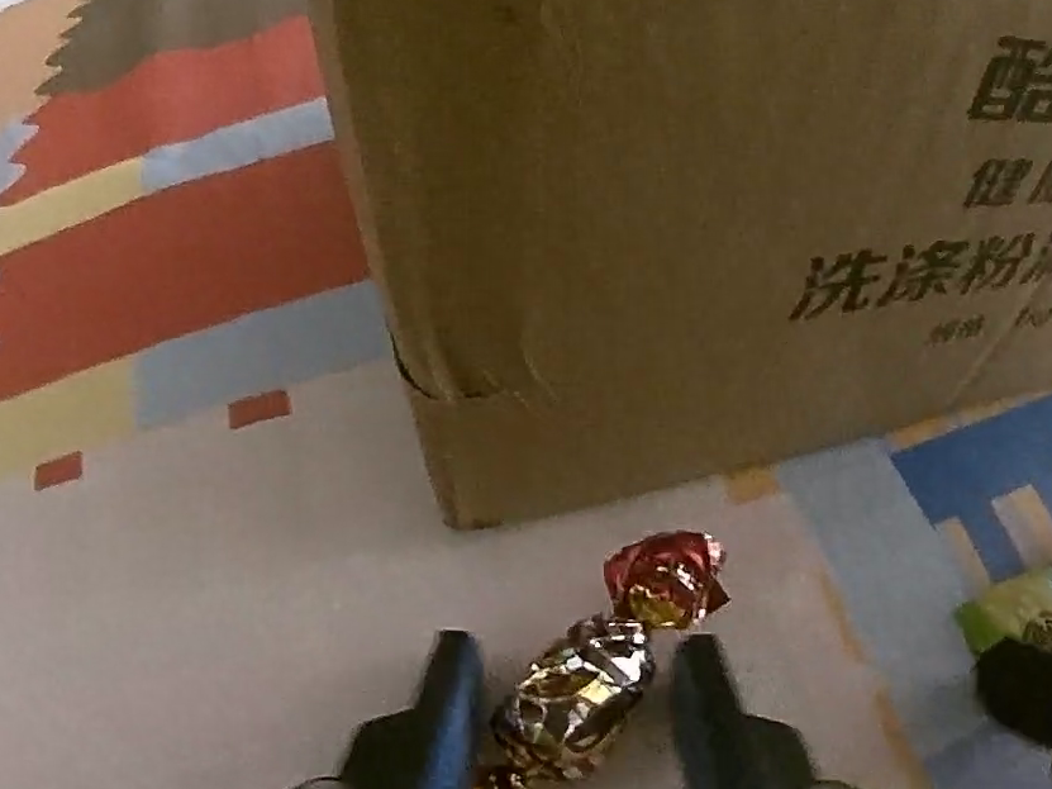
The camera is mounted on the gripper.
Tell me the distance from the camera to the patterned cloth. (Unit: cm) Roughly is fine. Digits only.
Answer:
14
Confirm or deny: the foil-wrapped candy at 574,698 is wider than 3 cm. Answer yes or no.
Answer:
No
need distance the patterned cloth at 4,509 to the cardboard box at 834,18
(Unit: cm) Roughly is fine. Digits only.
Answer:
18
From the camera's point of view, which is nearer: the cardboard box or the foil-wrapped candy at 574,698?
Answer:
cardboard box
